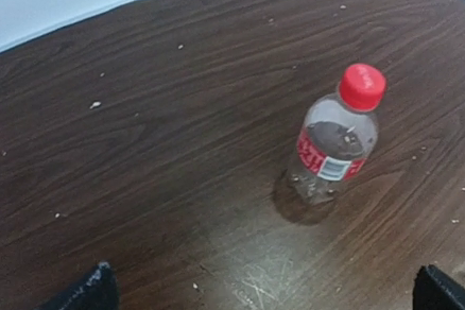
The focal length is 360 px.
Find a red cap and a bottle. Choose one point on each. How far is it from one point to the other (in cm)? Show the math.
Red cap: at (362, 84), depth ≈ 23.5 cm
Bottle: at (339, 134), depth ≈ 26.1 cm
Gap in the image plane ≈ 3.7 cm
Depth gap = 26.1 - 23.5 = 2.6 cm
Total distance = sqrt(gap in the image plane^2 + depth gap^2) = sqrt(3.7^2 + 2.6^2) = 4.5 cm
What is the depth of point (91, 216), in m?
0.309
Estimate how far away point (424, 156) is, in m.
0.398
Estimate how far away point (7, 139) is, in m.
0.344
